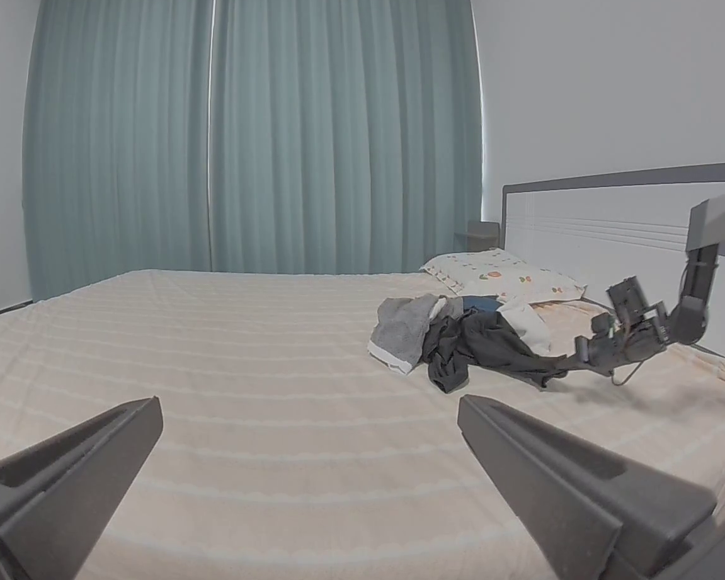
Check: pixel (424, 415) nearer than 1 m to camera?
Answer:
yep
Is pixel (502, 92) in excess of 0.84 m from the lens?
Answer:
yep
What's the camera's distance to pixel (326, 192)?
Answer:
1.883 m
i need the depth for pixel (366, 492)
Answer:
0.380 m
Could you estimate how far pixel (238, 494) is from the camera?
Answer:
0.353 m
